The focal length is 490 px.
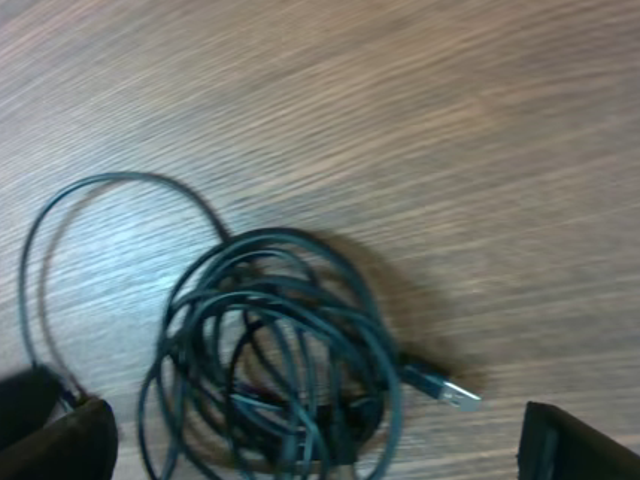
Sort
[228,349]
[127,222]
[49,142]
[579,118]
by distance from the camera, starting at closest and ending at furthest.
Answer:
1. [579,118]
2. [228,349]
3. [127,222]
4. [49,142]

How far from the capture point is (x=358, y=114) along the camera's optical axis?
0.657ft

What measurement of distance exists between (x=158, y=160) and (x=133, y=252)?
1.87 inches

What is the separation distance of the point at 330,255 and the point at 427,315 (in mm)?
45

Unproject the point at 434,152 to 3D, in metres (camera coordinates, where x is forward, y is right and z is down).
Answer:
(0.189, 0.045, -0.034)

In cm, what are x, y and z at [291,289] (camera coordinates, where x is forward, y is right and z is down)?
(20.3, -1.2, 2.1)

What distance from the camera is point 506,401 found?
0.18m

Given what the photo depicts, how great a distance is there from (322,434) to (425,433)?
40mm

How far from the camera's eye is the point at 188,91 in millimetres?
231

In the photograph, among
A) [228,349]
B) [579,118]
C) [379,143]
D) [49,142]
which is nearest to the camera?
[579,118]

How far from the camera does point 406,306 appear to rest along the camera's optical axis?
0.19 metres

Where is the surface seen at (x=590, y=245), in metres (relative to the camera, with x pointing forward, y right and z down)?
(0.168, 0.095, 0.002)

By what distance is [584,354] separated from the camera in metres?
0.17

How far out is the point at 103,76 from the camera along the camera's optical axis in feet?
0.82

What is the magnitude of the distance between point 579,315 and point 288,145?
13.2cm

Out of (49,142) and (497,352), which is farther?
(49,142)

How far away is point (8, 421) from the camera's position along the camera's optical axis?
0.15m

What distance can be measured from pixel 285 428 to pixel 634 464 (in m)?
0.15

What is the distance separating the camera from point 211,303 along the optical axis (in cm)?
20.9

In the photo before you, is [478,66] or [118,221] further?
[118,221]

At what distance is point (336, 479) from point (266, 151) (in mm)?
143

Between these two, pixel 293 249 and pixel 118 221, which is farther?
pixel 118 221

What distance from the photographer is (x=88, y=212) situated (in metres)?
0.25
